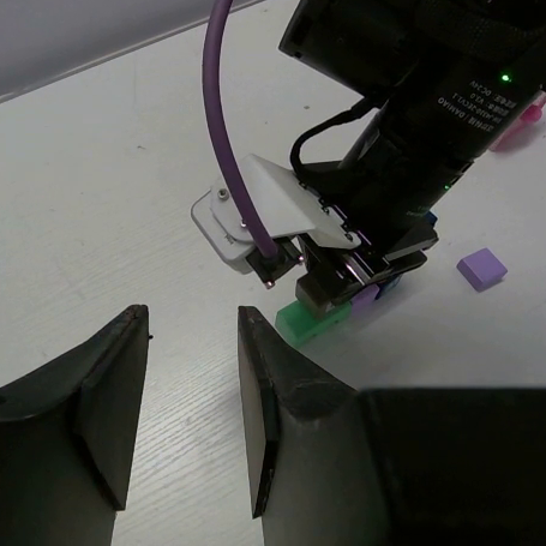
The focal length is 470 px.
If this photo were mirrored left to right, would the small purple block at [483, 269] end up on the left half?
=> yes
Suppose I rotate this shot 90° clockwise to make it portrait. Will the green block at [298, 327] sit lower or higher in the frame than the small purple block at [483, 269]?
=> higher
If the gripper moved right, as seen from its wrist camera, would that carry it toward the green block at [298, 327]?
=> yes
